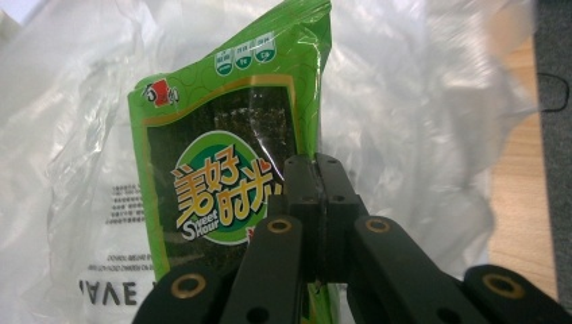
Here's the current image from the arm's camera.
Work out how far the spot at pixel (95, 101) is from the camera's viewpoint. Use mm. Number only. 223
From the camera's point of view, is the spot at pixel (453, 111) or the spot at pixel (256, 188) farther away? spot at pixel (453, 111)
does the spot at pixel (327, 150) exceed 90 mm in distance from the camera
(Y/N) Y
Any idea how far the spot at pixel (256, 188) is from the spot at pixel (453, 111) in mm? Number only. 134
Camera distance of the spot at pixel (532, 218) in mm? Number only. 176
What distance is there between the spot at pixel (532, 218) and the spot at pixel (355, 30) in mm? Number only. 157
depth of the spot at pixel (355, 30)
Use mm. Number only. 180
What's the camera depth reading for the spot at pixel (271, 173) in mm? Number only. 119
